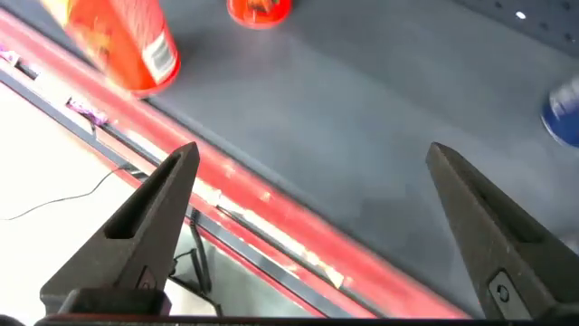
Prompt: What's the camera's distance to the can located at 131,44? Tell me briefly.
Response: I'd estimate 7.9 inches.

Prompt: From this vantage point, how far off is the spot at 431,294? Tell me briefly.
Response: About 8.1 inches.

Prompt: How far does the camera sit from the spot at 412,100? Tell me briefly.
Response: Close to 10.6 inches.

